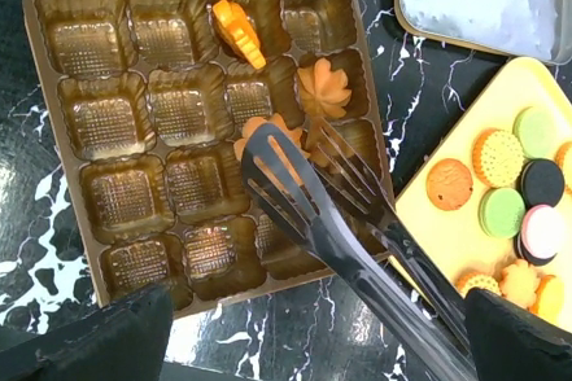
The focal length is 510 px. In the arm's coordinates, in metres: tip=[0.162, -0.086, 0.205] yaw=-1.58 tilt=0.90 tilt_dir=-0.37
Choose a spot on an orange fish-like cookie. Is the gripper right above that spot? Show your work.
Orange fish-like cookie: at (238, 33)
Spot straight below the gripper: (205, 253)
Gap right in the picture ≈ 0.007 m
Gap up in the picture ≈ 0.121 m
Picture right, in the arm's axes = (cos(yaw), sin(yaw)) = (cos(-1.58), sin(-1.58)) = (-0.009, -1.000)
Picture up, in the arm's axes = (-sin(yaw), cos(yaw)) = (1.000, -0.009)
Move = gap right × picture right + gap up × picture up = 0.007 × (-0.009, -1.000) + 0.121 × (1.000, -0.009) = (0.121, -0.008) m
Target = tip + move = (0.162, -0.086) + (0.121, -0.008) = (0.283, -0.094) m
Distance to move = √(0.121² + (-0.008)²) = 0.121 m
Lined up (within 0.02 m)? 0.121 ≥ 0.02, so no
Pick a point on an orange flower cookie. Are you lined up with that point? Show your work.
Orange flower cookie: at (323, 87)
Spot straight below the gripper: (205, 253)
Gap right in the picture ≈ 0.067 m
Gap up in the picture ≈ 0.105 m
Picture right, in the arm's axes = (cos(yaw), sin(yaw)) = (cos(-1.58), sin(-1.58)) = (-0.009, -1.000)
Picture up, in the arm's axes = (-sin(yaw), cos(yaw)) = (1.000, -0.009)
Move = gap right × picture right + gap up × picture up = 0.067 × (-0.009, -1.000) + 0.105 × (1.000, -0.009) = (0.104, -0.068) m
Target = tip + move = (0.162, -0.086) + (0.104, -0.068) = (0.266, -0.154) m
Distance to move = √(0.104² + (-0.068)²) = 0.124 m
Lined up (within 0.02 m)? 0.124 ≥ 0.02, so no
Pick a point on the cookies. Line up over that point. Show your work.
Cookies: at (542, 183)
Spot straight below the gripper: (205, 253)
Gap right in the picture ≈ 0.285 m
Gap up in the picture ≈ 0.054 m
Picture right, in the arm's axes = (cos(yaw), sin(yaw)) = (cos(-1.58), sin(-1.58)) = (-0.009, -1.000)
Picture up, in the arm's axes = (-sin(yaw), cos(yaw)) = (1.000, -0.009)
Move = gap right × picture right + gap up × picture up = 0.285 × (-0.009, -1.000) + 0.054 × (1.000, -0.009) = (0.051, -0.285) m
Target = tip + move = (0.162, -0.086) + (0.051, -0.285) = (0.213, -0.371) m
Distance to move = √(0.051² + (-0.285)²) = 0.290 m
Lined up before the move (within 0.02 m)? 0.290 ≥ 0.02, so no
